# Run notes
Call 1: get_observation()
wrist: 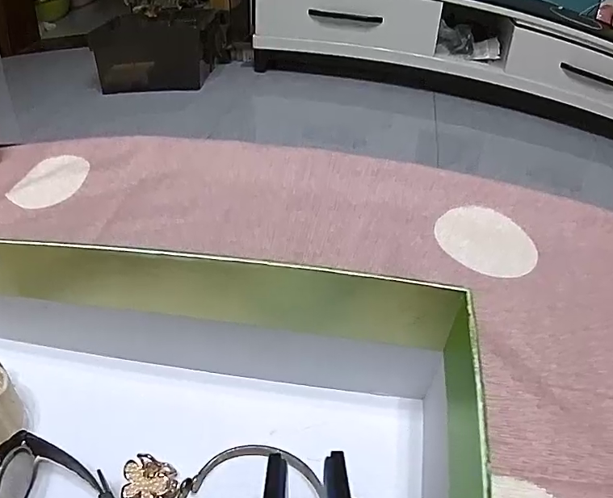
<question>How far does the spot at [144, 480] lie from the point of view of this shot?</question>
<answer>17 centimetres</answer>
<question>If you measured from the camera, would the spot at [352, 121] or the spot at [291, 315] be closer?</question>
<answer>The spot at [291, 315]</answer>
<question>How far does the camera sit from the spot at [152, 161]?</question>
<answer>37 centimetres</answer>
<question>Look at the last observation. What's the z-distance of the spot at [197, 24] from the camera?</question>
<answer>147 centimetres</answer>
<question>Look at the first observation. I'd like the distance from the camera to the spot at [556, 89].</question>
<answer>149 centimetres</answer>
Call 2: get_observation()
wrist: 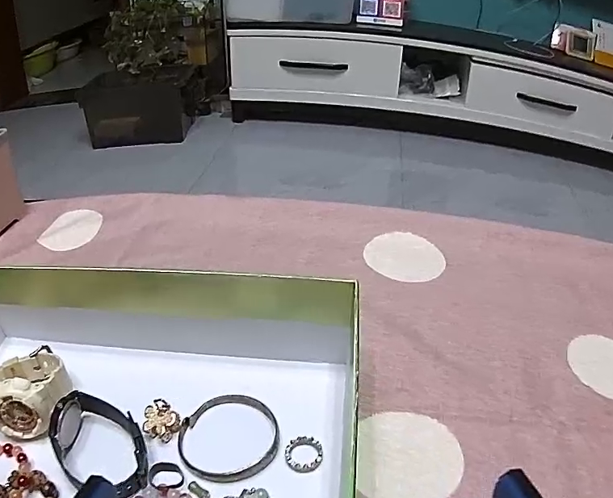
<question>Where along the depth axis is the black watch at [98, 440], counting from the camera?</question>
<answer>27 centimetres</answer>
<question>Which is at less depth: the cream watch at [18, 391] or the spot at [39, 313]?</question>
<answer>The cream watch at [18, 391]</answer>
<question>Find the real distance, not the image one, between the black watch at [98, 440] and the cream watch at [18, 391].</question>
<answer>6 centimetres</answer>
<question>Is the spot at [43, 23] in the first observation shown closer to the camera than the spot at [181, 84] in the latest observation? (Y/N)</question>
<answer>N</answer>
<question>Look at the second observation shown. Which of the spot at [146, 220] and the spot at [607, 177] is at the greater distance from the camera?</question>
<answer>The spot at [607, 177]</answer>
